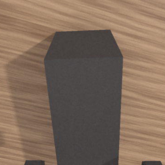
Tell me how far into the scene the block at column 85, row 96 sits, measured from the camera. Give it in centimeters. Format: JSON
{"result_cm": 11.2}
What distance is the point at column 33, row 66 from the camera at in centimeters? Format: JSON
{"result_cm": 16.3}
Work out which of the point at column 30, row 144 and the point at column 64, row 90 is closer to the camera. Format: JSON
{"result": "point at column 64, row 90"}
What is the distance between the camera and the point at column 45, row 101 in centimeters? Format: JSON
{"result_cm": 17.6}
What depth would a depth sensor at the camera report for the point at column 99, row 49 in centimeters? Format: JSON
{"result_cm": 11.3}
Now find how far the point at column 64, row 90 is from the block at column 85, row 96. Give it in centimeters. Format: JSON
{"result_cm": 1.1}
